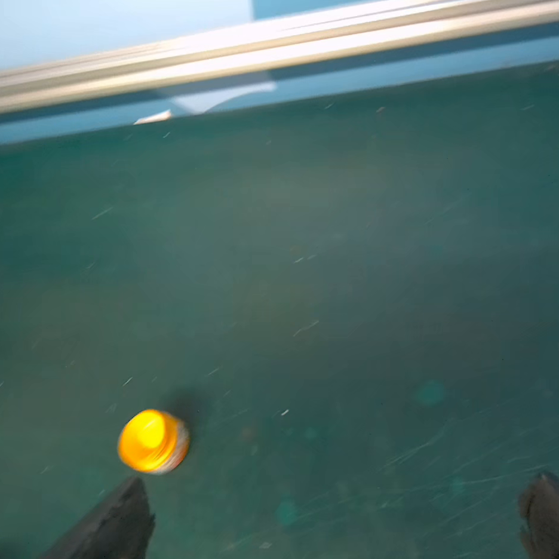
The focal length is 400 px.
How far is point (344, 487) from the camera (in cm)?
26.1
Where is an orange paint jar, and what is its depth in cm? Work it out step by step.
Position in the image: (153, 441)
Edges: (121, 433), (188, 452)
Size in pixels = √((188 - 121)² + (452 - 433)²) = 70 px
True size ≈ 4.6 cm
Distance = focal length × true size / size in pixels = 400 × 4.6 / 70 = 26.3 cm
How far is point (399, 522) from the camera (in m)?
0.246
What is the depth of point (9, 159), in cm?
51.8
